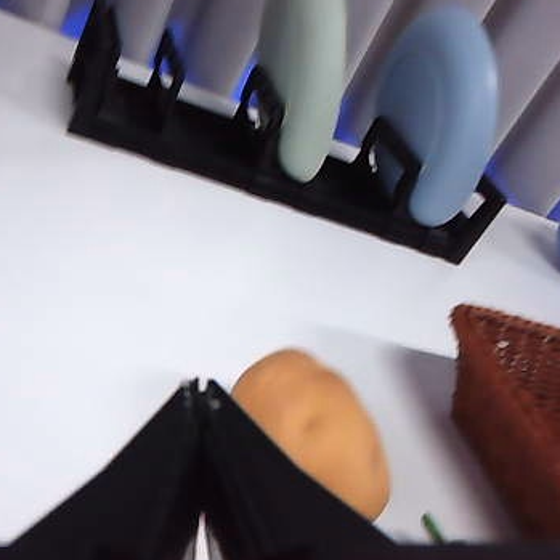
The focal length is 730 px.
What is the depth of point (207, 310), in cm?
46.3
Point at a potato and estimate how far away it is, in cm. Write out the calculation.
Position in the image: (316, 426)
Edges: (260, 360), (390, 490)
Span in the image = √((390 − 260)² + (490 − 360)²) = 184 px
Physical span ≈ 8.2 cm
Distance = focal length × physical span ÷ span in the image = 730 × 8.2 ÷ 184 = 32.5 cm
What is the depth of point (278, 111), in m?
0.607
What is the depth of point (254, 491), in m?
0.089
